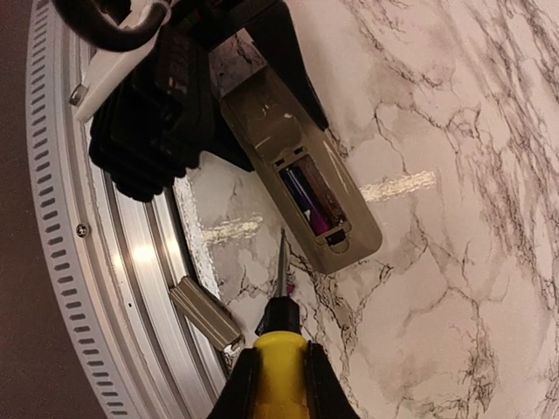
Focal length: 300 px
- sensor-to-spot at pixel (471, 24) distance (m): 0.202
- distance from the spot at pixel (238, 195) to the spot at pixel (471, 24) (m): 0.263
- the spot at pixel (505, 203) range from camera (m): 0.200
- camera-to-spot at pixel (238, 195) distance (m): 0.202
- sensor-to-spot at pixel (280, 129) distance (m): 0.168
- the spot at pixel (370, 172) distance to camera (m): 0.201
- the spot at pixel (86, 327) depth value (m): 0.200
